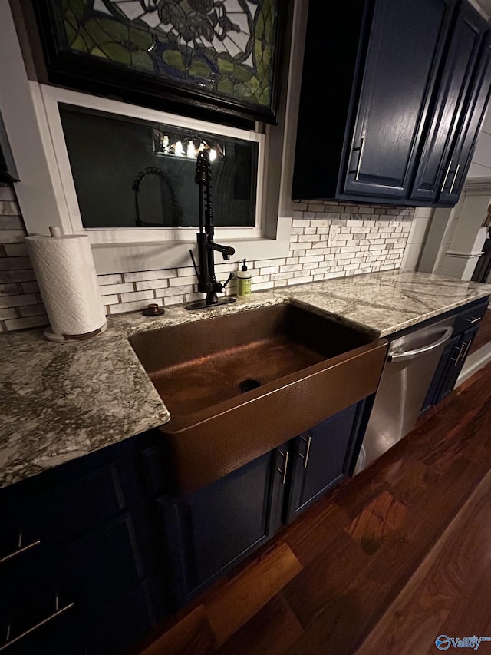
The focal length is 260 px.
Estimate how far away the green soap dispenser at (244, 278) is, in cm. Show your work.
Edge pixels: (243, 259), (244, 297)
True span ≈ 19.2 cm
Span in pixels = √((244 - 243)² + (297 - 259)²) = 38 px
Depth = focal length × true span / span in pixels = 260 × 19.2 / 38 = 131.4 cm
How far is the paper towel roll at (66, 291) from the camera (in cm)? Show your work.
Edge pixels: (55, 227), (79, 339)
True span ≈ 34.5 cm
Span in pixels = √((79 - 55)² + (339 - 227)²) = 115 px
Depth = focal length × true span / span in pixels = 260 × 34.5 / 115 = 78.0 cm
